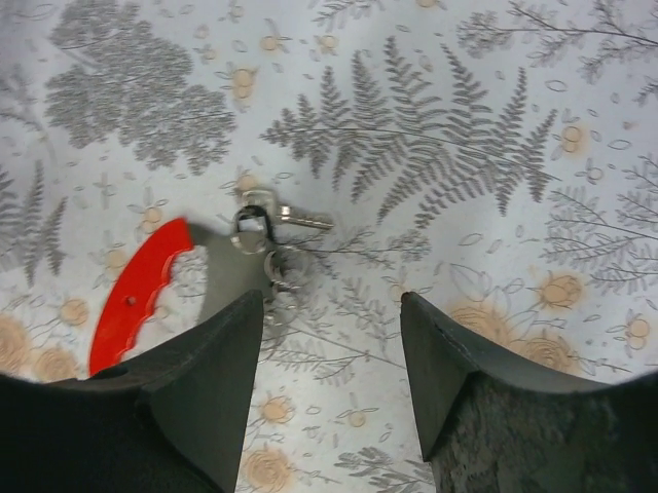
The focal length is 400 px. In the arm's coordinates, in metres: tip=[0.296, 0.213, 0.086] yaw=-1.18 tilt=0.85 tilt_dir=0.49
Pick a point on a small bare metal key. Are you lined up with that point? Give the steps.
Small bare metal key: pixel (300, 217)
Where the gripper would land, going straight down: (349, 280)
Gap right in the image ~ -0.027 m
Gap up in the image ~ 0.035 m
Image right, in the arm's axes = (cos(yaw), sin(yaw)) = (cos(-1.18), sin(-1.18)) = (0.381, -0.925)
Image up, in the arm's axes = (-sin(yaw), cos(yaw)) = (0.925, 0.381)
Move = gap right * image right + gap up * image up = -0.027 * (0.381, -0.925) + 0.035 * (0.925, 0.381) = (0.022, 0.038) m
New position = tip + move = (0.296, 0.213) + (0.022, 0.038) = (0.318, 0.251) m
Distance to move = sqrt(0.022**2 + 0.038**2) = 0.044 m
Lined up (within 0.02 m)? 0.044 >= 0.02, so no
